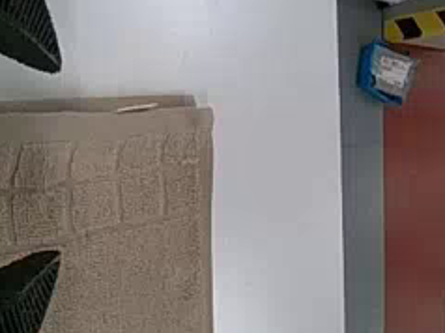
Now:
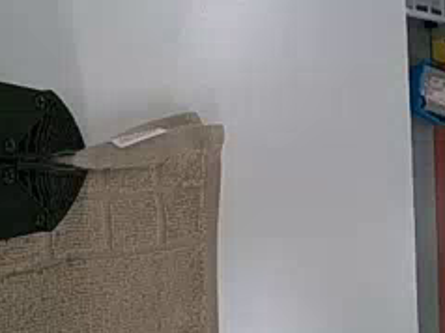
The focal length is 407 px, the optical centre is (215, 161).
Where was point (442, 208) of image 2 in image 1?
[389, 183]
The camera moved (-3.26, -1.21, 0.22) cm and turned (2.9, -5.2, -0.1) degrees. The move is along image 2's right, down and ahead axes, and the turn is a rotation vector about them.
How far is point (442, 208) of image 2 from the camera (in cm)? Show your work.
In image 1: (389, 183)
Lens distortion: small
With the camera's turn undone = (389, 183) rotated by (-2.9, 5.2, 0.1) degrees = (435, 206)
Parallax in x = 435 - 442 = -7 px, too small to triangulate
Depth by eye ≈ 201.5 cm
